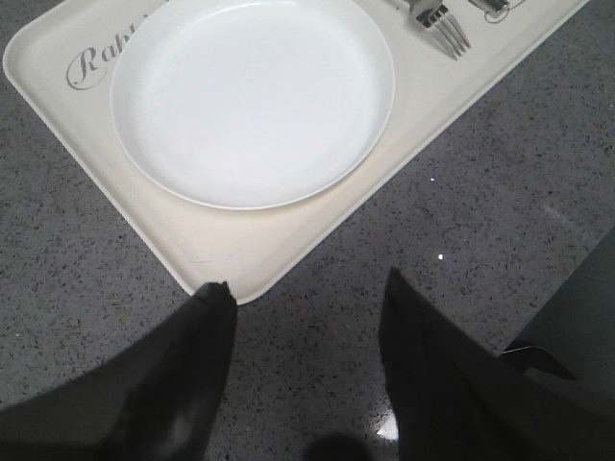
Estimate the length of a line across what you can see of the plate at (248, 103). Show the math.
True span ≈ 18.0 cm
Edge pixels: (110, 104), (391, 104)
Span in pixels = 391 - 110 = 281 px
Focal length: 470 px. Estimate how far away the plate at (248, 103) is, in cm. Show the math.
Depth = focal length * true span / span in pixels = 470 * 18.0 / 281 = 30.1 cm
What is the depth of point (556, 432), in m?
0.062
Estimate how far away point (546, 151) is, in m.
0.302
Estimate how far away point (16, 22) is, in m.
0.367
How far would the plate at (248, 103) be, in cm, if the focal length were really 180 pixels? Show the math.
Depth = focal length * true span / span in pixels = 180 * 18.0 / 281 = 11.5 cm
